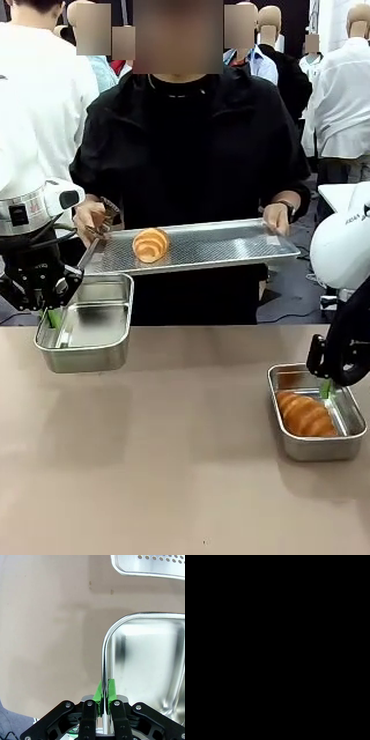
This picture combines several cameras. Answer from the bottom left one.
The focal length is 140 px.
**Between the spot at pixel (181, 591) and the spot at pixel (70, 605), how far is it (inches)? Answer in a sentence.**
The segment joining the spot at pixel (70, 605) and the spot at pixel (181, 591) has a length of 11.9 inches.

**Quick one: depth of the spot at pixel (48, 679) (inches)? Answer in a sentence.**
The camera sees the spot at pixel (48, 679) at a depth of 15.0 inches.

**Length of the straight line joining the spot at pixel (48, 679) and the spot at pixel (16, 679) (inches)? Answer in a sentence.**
The vector from the spot at pixel (48, 679) to the spot at pixel (16, 679) has a length of 4.6 inches.

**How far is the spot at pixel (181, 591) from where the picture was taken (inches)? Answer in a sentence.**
In this image, the depth of the spot at pixel (181, 591) is roughly 12.1 inches.

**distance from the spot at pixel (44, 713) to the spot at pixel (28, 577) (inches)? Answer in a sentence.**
The segment joining the spot at pixel (44, 713) and the spot at pixel (28, 577) has a length of 16.4 inches.

